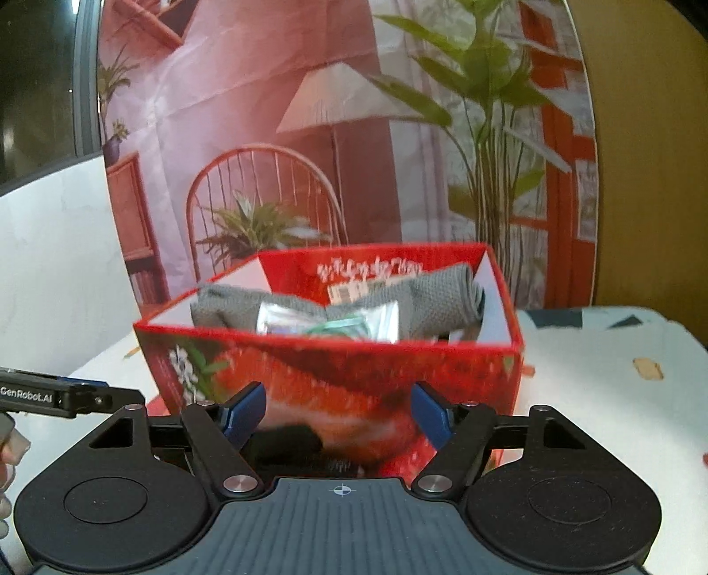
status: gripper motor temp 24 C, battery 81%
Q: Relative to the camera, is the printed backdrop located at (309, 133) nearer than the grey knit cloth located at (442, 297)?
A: Nope
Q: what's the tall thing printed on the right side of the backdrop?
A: a green leafy plant
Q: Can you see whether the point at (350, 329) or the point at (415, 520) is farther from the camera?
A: The point at (350, 329)
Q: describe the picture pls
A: A gripper is in front of an open red box holding grey cloth and a clear-and-white plastic packet, on a white table with a printed room-scene backdrop behind it.
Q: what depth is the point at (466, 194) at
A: ~53.7 cm
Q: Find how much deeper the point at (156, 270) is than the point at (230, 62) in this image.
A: ~30.1 cm
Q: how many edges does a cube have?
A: A cube has 12 edges.
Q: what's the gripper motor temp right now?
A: 24 C
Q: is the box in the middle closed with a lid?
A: No, it's open at the top.
